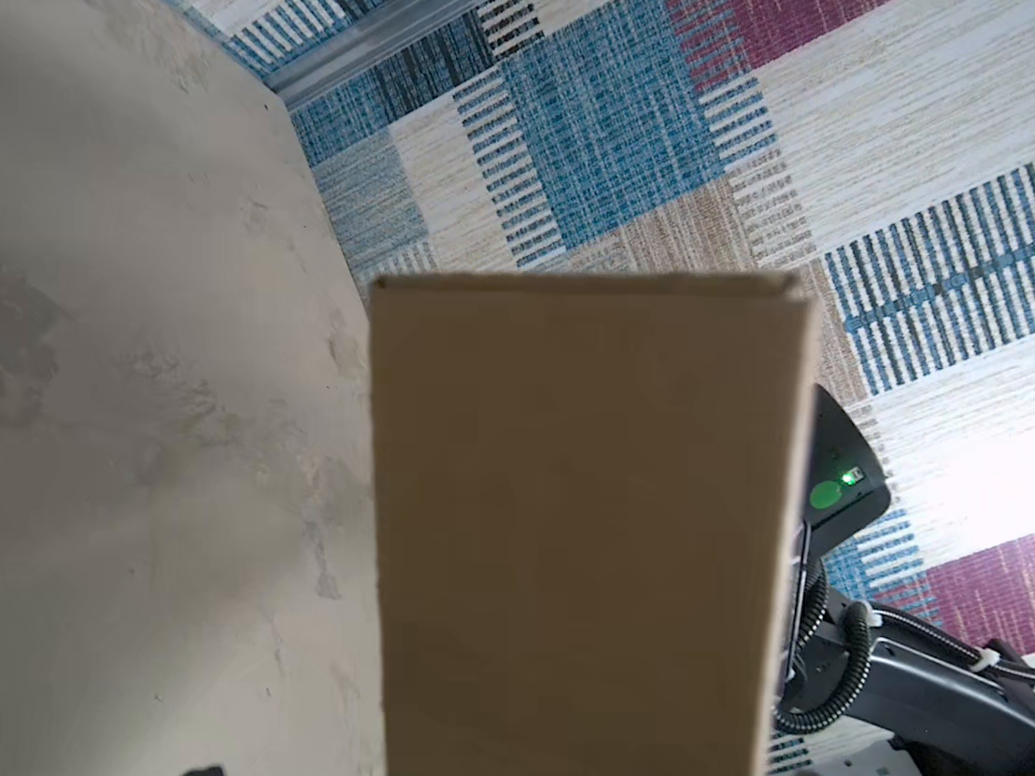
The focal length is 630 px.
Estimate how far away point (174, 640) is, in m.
0.299
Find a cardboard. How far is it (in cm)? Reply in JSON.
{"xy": [590, 412], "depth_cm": 7.2}
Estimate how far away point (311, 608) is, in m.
0.417
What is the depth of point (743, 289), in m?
0.066
